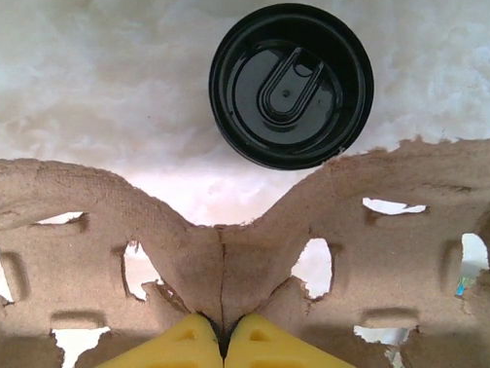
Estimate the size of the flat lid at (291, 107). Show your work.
Physical span ≈ 9.0 cm
Endpoints: (291, 3), (291, 169)
Span in pixels = 169 − 3 = 166 px
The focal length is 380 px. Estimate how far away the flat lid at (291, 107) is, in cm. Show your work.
Depth = focal length × physical span ÷ span in pixels = 380 × 9.0 ÷ 166 = 20.6 cm
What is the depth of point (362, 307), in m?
0.11
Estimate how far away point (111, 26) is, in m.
0.24
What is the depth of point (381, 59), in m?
0.24
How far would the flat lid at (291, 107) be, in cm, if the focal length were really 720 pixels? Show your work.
Depth = focal length × physical span ÷ span in pixels = 720 × 9.0 ÷ 166 = 39.0 cm
